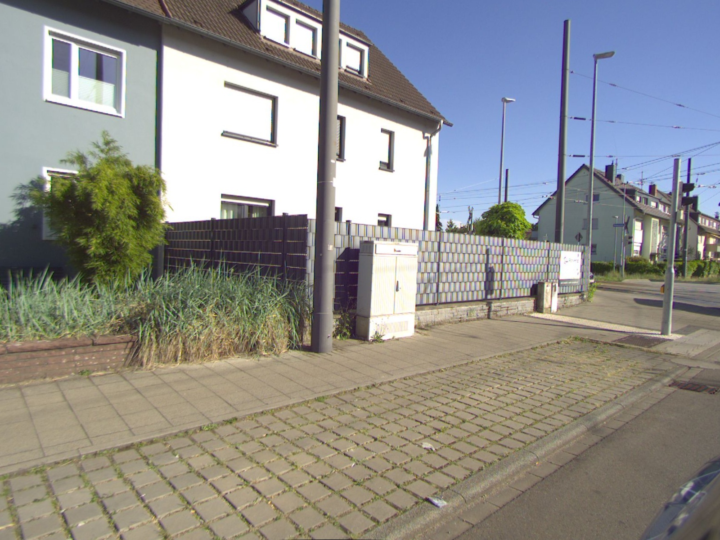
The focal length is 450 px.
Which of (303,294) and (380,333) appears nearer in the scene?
(303,294)

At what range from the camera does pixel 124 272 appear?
8.43m

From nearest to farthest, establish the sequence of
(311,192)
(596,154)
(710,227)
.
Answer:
(311,192)
(596,154)
(710,227)

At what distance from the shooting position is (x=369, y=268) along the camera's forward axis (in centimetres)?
719

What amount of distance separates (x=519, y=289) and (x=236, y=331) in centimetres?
802

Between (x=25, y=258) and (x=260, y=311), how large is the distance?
6538 millimetres

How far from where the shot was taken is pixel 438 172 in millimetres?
18249

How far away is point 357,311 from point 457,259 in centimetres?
316

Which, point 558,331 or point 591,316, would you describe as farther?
point 591,316

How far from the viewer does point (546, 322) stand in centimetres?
993

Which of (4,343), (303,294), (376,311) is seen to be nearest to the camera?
(4,343)

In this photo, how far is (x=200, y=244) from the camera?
9.39 meters

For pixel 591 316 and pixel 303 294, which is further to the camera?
pixel 591 316

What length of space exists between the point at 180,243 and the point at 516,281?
8.18 m

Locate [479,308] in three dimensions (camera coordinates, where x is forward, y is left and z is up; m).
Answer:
(10.12, -2.65, -0.82)

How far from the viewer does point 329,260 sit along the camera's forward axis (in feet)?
20.5

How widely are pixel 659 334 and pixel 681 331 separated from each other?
99 cm

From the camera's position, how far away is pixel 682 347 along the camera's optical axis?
810 centimetres

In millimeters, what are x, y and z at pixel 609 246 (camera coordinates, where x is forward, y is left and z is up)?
(50395, -27239, 2460)

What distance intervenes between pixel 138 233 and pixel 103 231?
0.64 metres

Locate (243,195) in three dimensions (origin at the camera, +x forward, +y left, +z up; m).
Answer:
(12.47, 3.31, 2.02)

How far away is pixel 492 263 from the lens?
10.6m

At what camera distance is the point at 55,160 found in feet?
30.5
